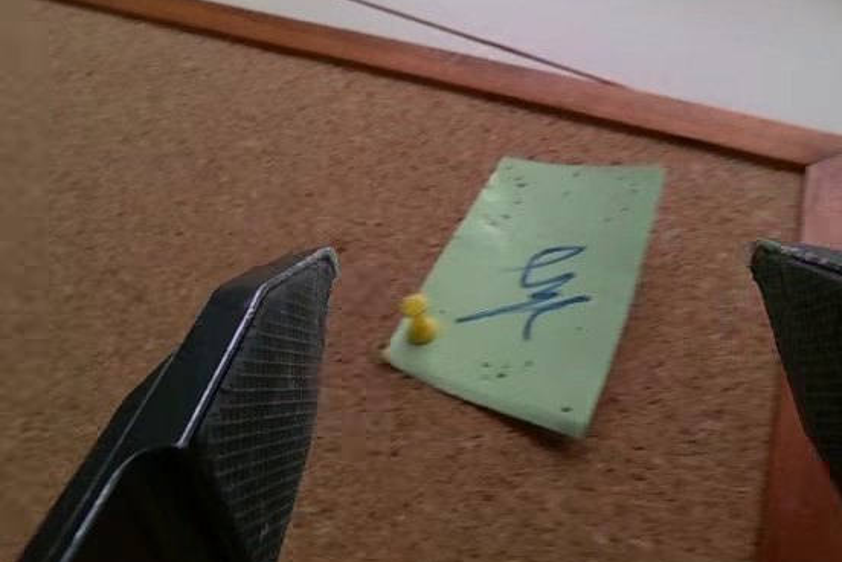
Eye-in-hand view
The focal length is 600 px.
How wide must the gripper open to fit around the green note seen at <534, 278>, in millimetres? 52 millimetres
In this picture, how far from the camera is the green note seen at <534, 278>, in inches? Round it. 6 inches
